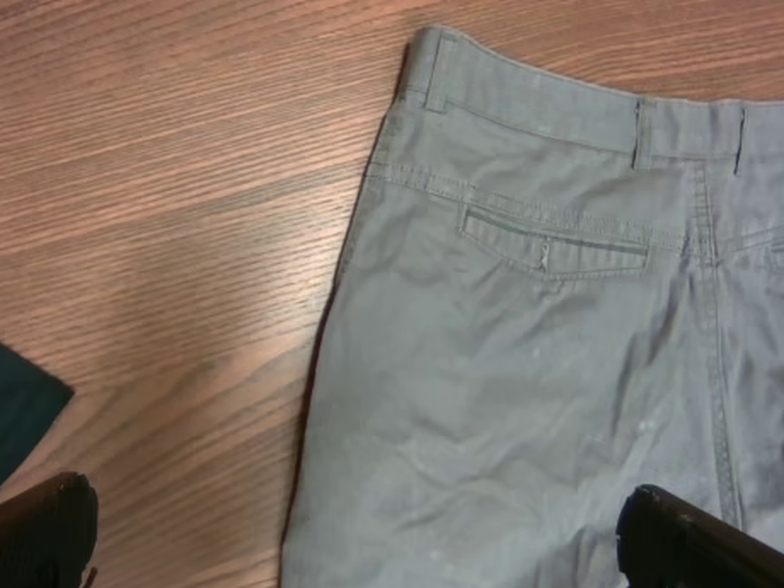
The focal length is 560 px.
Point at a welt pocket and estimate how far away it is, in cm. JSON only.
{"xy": [561, 254], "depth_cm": 36.7}
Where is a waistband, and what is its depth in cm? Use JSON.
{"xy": [467, 77], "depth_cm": 35.8}
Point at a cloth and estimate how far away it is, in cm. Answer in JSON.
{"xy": [616, 322], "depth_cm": 37.2}
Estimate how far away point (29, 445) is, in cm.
31.1
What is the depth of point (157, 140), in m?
0.327
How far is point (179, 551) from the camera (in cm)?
32.5
